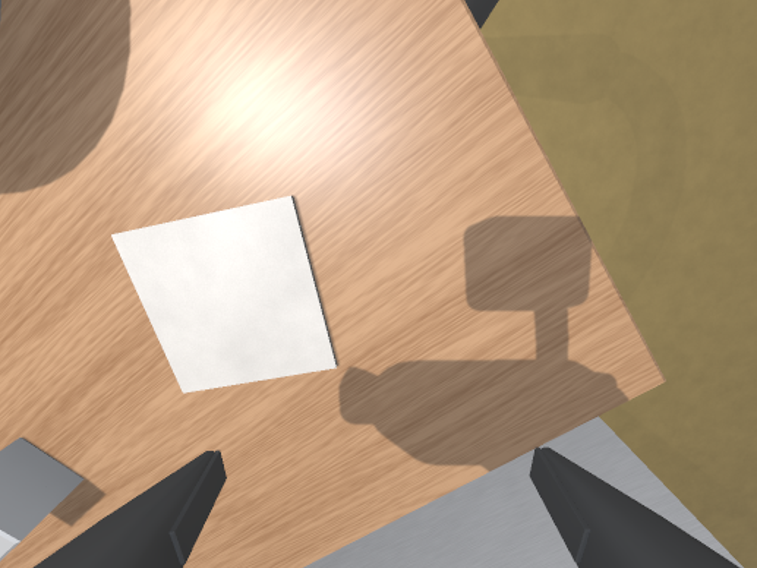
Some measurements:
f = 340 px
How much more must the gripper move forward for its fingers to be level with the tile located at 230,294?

roughly 9.2 centimetres

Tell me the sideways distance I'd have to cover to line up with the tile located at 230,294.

7.5 centimetres to the left

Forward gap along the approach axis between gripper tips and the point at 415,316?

roughly 9.4 centimetres

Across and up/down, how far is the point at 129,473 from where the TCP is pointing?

16.3 centimetres to the left; 10.6 centimetres down

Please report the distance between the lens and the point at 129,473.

roughly 22.9 centimetres

